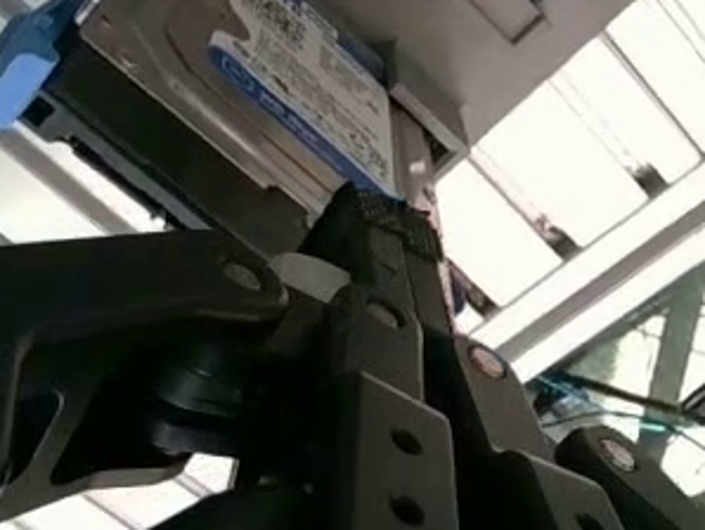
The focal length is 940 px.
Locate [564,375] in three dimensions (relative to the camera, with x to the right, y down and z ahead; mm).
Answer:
(317, 166, 1423)

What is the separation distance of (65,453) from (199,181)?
0.296 ft

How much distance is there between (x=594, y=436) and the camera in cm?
12.1

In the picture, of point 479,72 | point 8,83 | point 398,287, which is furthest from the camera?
point 479,72

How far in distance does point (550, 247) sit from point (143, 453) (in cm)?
28.6

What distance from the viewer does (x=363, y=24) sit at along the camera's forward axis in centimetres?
31.3

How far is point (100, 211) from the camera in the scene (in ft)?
1.184

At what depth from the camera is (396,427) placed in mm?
94

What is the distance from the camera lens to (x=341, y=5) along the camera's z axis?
12.21 inches

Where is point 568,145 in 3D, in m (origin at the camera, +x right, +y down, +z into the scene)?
(0.079, -0.044, 0.349)

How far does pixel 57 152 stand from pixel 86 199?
0.070ft

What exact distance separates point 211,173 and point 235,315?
8.2cm

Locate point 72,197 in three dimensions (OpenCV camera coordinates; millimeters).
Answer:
(-108, -26, 358)

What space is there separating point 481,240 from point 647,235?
64mm

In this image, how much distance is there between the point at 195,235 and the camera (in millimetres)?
114

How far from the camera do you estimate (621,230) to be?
1.203 ft

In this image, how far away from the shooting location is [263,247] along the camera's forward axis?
7.46 inches

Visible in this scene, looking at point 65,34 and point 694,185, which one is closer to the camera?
point 65,34

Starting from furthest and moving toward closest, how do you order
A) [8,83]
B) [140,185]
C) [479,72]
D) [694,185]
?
1. [694,185]
2. [479,72]
3. [140,185]
4. [8,83]

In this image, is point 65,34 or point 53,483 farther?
point 65,34

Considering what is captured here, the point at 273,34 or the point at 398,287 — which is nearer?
the point at 398,287

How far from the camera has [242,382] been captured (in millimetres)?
109

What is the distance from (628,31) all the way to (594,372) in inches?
46.02
